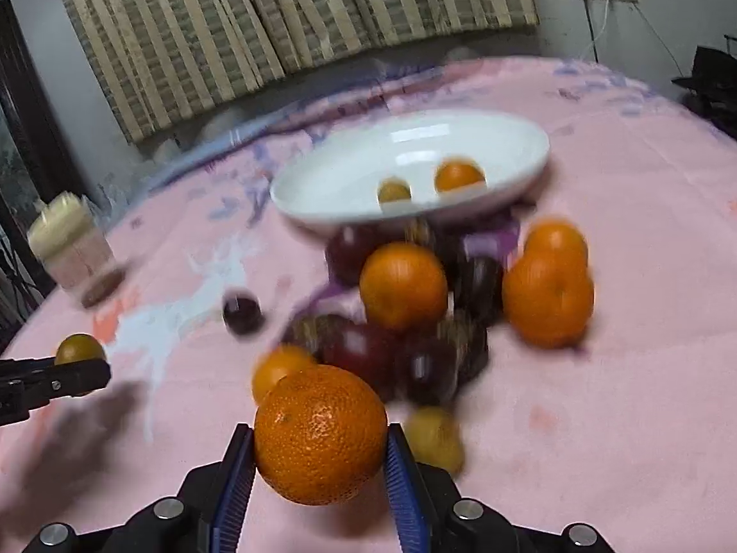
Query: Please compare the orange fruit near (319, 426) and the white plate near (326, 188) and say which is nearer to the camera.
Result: the orange fruit
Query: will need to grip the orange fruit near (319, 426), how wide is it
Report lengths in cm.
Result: 3.8 centimeters
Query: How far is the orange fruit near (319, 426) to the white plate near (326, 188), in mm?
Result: 322 millimeters
